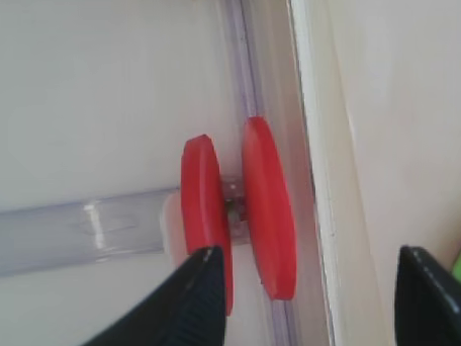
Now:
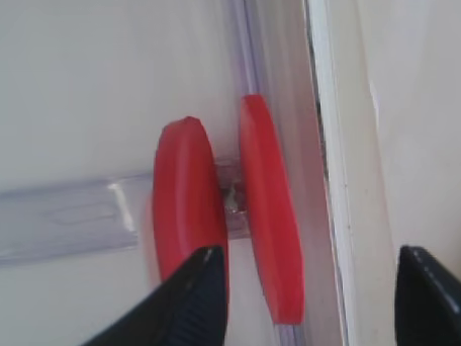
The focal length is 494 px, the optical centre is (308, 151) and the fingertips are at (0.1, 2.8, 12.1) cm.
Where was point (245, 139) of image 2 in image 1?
[248, 155]
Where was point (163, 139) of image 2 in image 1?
[186, 151]
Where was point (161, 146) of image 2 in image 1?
[185, 157]
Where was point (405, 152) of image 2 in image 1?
[378, 169]
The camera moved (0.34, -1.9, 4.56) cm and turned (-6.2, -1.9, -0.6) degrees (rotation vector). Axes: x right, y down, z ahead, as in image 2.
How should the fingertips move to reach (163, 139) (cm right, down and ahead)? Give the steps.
In image 1: (186, 151)
Lens distortion: small
Without the rotation = (186, 151) rotated by (6.2, 1.9, 0.6) degrees = (203, 96)
Parallax in y = 96 - 139 = -43 px
Pixels from centre = 96 - 151 = -55 px
Depth = (focal length * move down - pixels from centre * move ahead) / parallax = (494 * (-1.9) - (-55) * 4.56) / (-43) = (-938.6 - (-250.8)) / (-43) = -687.8 / (-43) = 16.0 cm
Right of the camera = (x - centre x) * depth / focal length = (163 - 308) * 16.0 / 494 = -4.7 cm
Down from the camera = (y - centre y) * depth / focal length = (139 - 151) * 16.0 / 494 = -0.4 cm
From the fingertips = (right, down, depth) - fingertips = (-4.7, -0.4, 16.0) - (0.1, 2.8, 12.1) = (-4.8, -3.2, 3.9) cm
Would closing now pinch that exact spot? no
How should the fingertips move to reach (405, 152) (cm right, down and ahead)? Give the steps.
In image 1: (378, 169)
Lens distortion: small
Without the rotation = (378, 169) rotated by (6.2, 1.9, 0.6) degrees = (395, 116)
Parallax in y = 116 - 152 = -36 px
Pixels from centre = 116 - 151 = -35 px
Depth = (focal length * move down - pixels from centre * move ahead) / parallax = (494 * (-1.9) - (-35) * 4.56) / (-36) = (-938.6 - (-159.6)) / (-36) = -779 / (-36) = 21.6 cm
Right of the camera = (x - centre x) * depth / focal length = (405 - 308) * 21.6 / 494 = 4.2 cm
Down from the camera = (y - centre y) * depth / focal length = (152 - 151) * 21.6 / 494 = 0.0 cm
From the fingertips = (right, down, depth) - fingertips = (4.2, 0.0, 21.6) - (0.1, 2.8, 12.1) = (4.1, -2.8, 9.5) cm
Would closing now pinch that exact spot? no
